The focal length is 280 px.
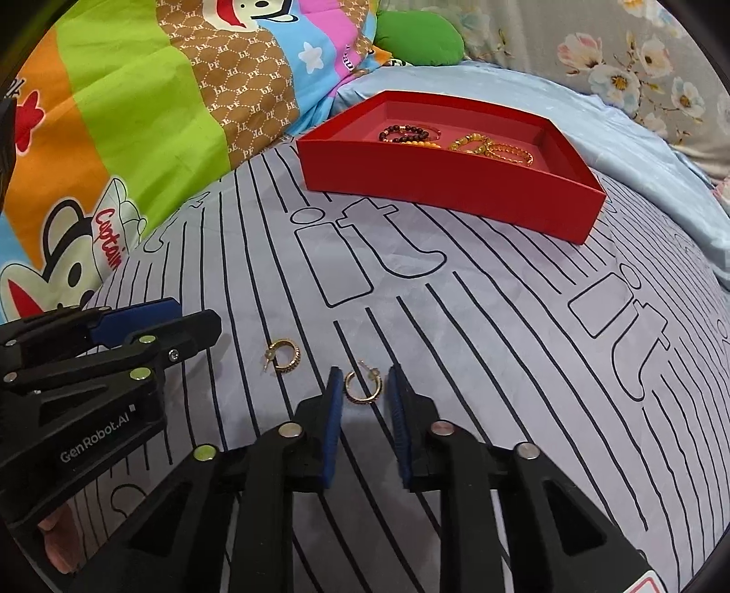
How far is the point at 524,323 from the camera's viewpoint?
137 millimetres

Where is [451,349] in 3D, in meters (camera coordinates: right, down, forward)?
(0.042, 0.021, 0.133)

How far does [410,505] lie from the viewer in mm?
93

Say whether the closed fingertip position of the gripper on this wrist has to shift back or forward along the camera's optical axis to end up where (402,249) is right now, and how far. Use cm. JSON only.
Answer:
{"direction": "forward", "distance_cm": 4.7}

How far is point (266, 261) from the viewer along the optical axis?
0.179 metres

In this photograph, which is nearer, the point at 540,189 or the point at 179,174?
the point at 540,189

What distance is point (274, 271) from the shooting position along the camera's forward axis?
0.567 feet

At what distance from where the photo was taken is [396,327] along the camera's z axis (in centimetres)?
14.3

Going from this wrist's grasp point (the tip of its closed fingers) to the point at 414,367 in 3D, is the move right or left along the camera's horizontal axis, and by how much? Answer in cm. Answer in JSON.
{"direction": "right", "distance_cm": 2.1}

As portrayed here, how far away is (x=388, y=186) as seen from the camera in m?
0.203

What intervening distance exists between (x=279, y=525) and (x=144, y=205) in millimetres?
333

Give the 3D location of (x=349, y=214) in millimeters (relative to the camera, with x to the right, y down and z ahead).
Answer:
(-13, -69, 204)

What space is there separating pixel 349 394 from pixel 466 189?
15.7cm

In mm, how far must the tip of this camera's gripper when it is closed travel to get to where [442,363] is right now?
36

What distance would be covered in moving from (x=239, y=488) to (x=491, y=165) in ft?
0.689

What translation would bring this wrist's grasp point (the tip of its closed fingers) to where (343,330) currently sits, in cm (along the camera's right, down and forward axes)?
(-1.3, -2.4, 1.5)

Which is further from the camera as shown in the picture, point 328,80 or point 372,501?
point 328,80

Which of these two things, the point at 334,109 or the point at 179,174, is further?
the point at 334,109

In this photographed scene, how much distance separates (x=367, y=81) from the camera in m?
0.418

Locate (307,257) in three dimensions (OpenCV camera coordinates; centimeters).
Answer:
(-3.8, -3.1, 17.7)

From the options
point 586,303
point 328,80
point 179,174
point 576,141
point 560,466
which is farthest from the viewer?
point 328,80

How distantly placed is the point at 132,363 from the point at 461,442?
4.06 inches

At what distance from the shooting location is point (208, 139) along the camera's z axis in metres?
0.251

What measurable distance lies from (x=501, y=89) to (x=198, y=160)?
24.08 inches

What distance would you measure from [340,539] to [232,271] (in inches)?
6.66

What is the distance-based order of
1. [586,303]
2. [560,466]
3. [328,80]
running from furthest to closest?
[328,80] → [586,303] → [560,466]

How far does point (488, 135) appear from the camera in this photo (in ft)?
1.022
